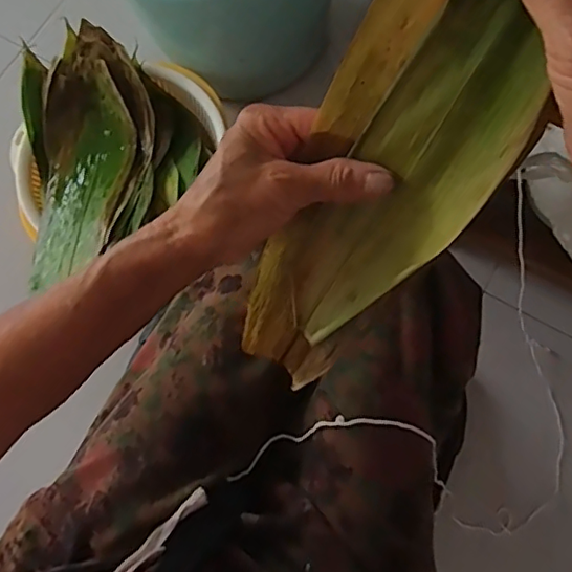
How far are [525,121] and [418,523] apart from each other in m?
0.296

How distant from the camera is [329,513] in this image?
0.430m

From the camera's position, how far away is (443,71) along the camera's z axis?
0.245 m

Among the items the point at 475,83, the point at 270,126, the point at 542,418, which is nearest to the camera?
the point at 475,83

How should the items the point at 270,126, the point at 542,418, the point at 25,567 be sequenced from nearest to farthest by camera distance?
the point at 270,126 < the point at 25,567 < the point at 542,418

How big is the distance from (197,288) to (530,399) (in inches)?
19.03

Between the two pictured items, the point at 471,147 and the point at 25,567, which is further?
the point at 25,567

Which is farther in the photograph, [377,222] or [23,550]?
[23,550]

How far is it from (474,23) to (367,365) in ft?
0.866

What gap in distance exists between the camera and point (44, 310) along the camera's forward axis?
305mm

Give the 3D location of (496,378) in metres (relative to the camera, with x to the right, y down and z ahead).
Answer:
(0.273, 0.115, 0.779)

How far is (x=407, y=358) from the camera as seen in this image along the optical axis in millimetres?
441

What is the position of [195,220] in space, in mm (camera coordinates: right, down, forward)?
(-44, -33, 283)

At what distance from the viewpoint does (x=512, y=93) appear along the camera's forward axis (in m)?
0.242

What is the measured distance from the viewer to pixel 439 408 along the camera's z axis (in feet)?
1.541

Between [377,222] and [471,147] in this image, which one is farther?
[377,222]

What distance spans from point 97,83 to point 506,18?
2.115 feet

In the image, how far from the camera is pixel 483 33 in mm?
229

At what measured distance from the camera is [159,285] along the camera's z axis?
306 mm

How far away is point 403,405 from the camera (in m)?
0.440

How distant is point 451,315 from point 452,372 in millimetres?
44

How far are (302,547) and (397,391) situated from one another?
12.0cm

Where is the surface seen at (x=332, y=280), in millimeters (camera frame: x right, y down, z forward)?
(28, -5, 351)
